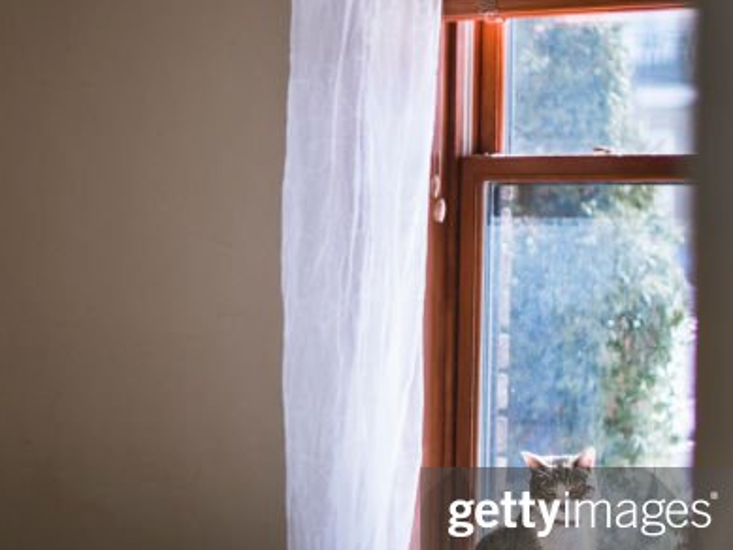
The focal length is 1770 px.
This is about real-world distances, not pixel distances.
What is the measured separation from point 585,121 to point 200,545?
4.13 ft

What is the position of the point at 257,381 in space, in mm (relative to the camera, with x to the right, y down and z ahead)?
(-233, 227, 3771)

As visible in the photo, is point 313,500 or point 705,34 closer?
point 705,34

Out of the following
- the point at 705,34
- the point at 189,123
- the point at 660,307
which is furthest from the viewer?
the point at 189,123

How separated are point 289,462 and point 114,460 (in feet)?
2.41

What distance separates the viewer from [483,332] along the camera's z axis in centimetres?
353

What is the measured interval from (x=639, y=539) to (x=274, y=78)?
47.7 inches

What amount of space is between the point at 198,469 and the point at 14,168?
0.98 m

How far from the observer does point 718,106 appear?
1.85ft

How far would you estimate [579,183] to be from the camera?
3396 millimetres

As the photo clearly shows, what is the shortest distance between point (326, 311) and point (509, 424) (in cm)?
42

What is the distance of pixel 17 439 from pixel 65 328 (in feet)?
1.08

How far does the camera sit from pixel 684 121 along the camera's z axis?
0.58 meters

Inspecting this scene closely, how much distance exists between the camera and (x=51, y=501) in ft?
13.8

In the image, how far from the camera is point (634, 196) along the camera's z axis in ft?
10.9

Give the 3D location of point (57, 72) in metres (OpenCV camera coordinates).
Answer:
(-0.74, -0.49, 4.24)

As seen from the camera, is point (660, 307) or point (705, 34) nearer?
point (705, 34)

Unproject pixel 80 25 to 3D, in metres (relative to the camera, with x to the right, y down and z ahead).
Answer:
(-0.68, -0.59, 4.19)

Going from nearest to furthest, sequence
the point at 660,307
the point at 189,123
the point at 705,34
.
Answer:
the point at 705,34
the point at 660,307
the point at 189,123

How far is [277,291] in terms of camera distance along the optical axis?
3739mm

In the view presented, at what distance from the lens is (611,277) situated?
11.0 ft

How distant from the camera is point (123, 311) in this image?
406 centimetres

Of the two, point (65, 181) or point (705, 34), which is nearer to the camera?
point (705, 34)
